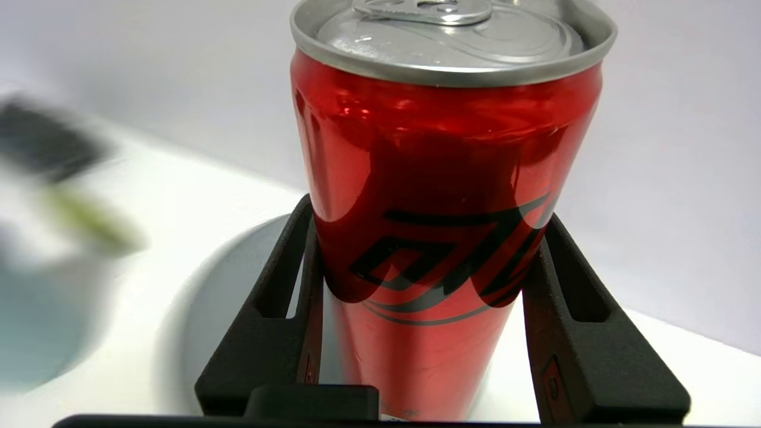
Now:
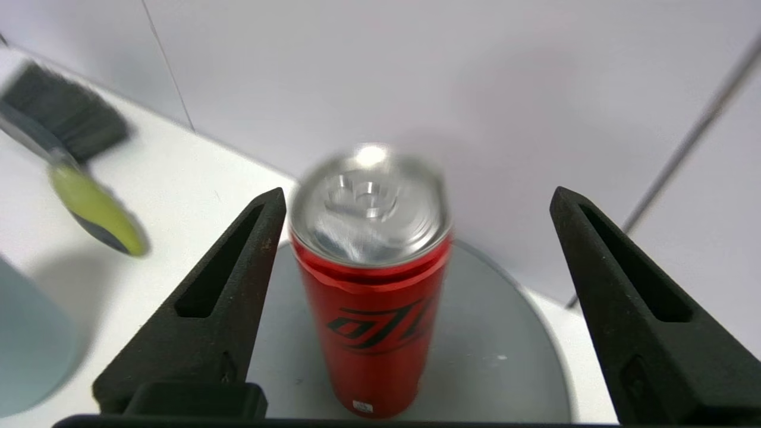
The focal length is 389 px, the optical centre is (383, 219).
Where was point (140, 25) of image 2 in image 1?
[110, 53]
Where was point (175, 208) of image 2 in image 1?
[156, 211]
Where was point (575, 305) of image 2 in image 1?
hidden
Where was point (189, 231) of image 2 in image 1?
[171, 229]
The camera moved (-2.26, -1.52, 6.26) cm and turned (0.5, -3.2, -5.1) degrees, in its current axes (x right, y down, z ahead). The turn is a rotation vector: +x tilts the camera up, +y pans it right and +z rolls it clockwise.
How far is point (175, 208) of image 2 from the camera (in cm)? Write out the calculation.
Match in image 1: (156, 211)
Lens distortion: small
Without the rotation = (156, 211) rotated by (-0.5, 3.2, 5.1) degrees = (186, 196)
Disparity in y = 196 - 208 = -12 px
Pixels from centre = 196 - 219 = -23 px
Depth = (focal length × move down - pixels from centre × move ahead) / disparity = (389 × (-1.52) - (-23) × 6.26) / (-12) = (-591.28 - (-143.98)) / (-12) = -447.3 / (-12) = 37.3 cm
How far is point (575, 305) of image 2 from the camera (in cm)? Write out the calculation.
Match in image 1: hidden, so can't triangulate
Depth by eye ≈ 29.6 cm
